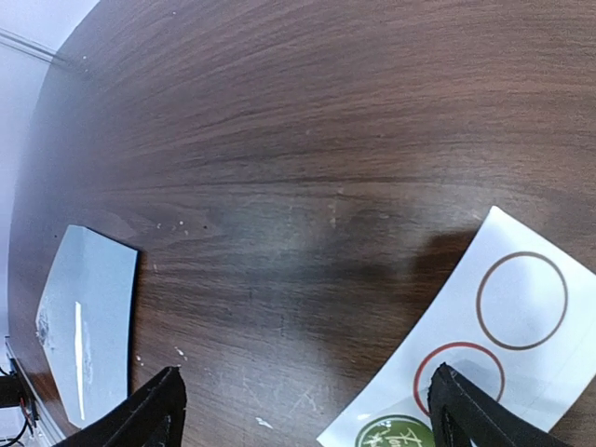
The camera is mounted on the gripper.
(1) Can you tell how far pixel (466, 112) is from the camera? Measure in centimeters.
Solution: ~10.1 cm
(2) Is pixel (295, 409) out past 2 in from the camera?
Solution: Yes
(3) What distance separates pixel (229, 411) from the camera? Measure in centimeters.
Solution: ~13.5 cm
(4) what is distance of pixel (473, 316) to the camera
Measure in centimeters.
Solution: ~9.0 cm
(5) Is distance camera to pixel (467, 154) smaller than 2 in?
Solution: No
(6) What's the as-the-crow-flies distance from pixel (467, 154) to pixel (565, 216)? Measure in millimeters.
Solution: ~42 mm
